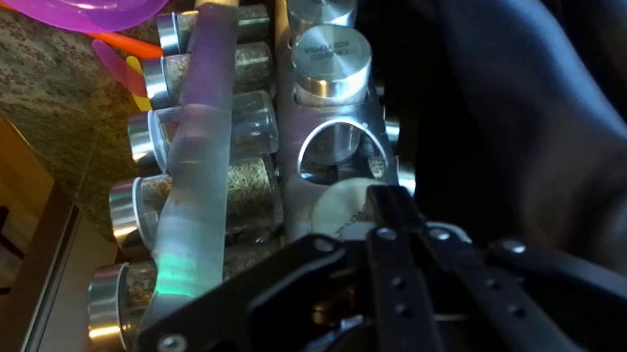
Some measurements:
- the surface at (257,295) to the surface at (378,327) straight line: 29 millimetres
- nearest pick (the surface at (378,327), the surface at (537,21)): the surface at (378,327)
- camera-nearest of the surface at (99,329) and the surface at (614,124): the surface at (99,329)
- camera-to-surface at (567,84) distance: 245 millimetres
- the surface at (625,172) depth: 248 millimetres
